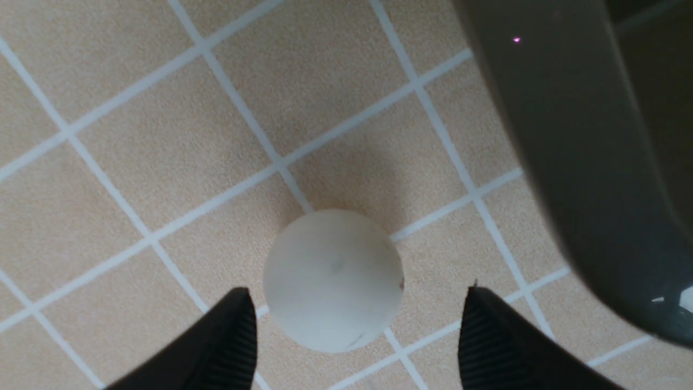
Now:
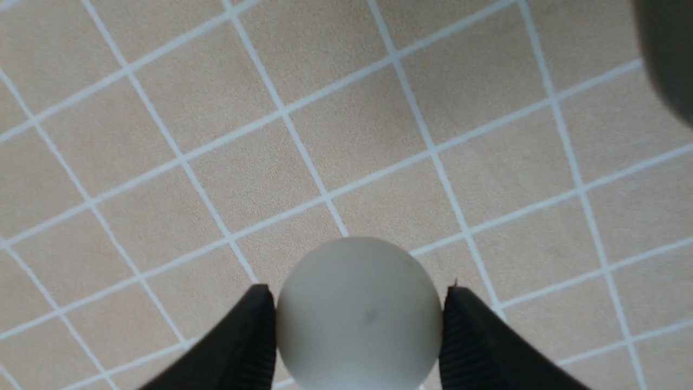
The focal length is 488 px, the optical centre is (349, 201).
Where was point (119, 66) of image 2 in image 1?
out of view
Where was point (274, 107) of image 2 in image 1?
[141, 235]
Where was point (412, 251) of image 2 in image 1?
[338, 379]
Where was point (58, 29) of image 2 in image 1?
out of view
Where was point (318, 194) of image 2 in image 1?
hidden
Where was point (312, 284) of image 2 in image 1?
moved
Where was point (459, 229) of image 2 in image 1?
[389, 349]
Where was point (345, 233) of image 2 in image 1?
hidden
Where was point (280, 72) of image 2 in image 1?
[141, 195]
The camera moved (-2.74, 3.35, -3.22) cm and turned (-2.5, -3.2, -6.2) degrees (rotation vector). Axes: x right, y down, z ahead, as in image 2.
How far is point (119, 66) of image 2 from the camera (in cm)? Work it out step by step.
In image 1: out of view, so can't triangulate
Depth by eye ≈ 18.4 cm
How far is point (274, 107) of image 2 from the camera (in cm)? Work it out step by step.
In image 1: (141, 235)
Lens distortion: small
Without the rotation = (141, 235) rotated by (2.5, 3.2, 6.2) degrees = (171, 193)
Parallax in x = 171 - 274 = -103 px
Pixels from centre = 171 - 349 = -178 px
Depth = (focal length * move right - pixels from centre * move ahead) / parallax = (488 * (-2.74) - (-178) * (-3.22)) / (-103) = (-1337.12 - 573.16) / (-103) = -1910.28 / (-103) = 18.5 cm
